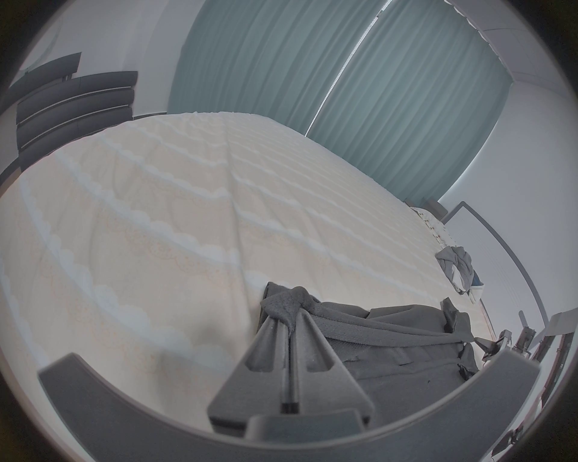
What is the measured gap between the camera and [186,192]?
0.166 m

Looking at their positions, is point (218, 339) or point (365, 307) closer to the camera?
point (218, 339)

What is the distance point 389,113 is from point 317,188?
4.877ft

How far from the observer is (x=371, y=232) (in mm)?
332

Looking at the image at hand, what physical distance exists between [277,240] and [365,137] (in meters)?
1.595

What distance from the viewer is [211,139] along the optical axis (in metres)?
0.296

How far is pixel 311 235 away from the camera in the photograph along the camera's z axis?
216mm

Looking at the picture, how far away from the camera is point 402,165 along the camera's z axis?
1.328 m

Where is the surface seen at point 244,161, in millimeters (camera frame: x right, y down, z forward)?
(-86, -137, 288)

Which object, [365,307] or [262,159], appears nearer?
[365,307]

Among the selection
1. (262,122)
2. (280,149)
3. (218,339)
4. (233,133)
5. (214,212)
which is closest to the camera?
(218,339)

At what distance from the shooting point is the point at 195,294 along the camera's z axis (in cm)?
10.0

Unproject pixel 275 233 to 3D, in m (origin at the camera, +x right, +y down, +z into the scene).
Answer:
(-0.015, 0.003, 0.186)

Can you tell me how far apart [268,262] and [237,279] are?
38mm

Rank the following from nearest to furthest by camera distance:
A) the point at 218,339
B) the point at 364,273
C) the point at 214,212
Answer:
1. the point at 218,339
2. the point at 214,212
3. the point at 364,273

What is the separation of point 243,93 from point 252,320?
6.128 feet

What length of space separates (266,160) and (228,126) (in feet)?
0.753

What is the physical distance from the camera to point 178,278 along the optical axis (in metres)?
0.101

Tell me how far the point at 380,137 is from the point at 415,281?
150.6 centimetres

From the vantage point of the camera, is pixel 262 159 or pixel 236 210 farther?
pixel 262 159

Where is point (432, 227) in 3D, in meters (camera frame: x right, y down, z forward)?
(1.198, -0.029, 1.010)

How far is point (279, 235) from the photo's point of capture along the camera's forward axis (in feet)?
0.611

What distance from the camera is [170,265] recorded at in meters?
0.105
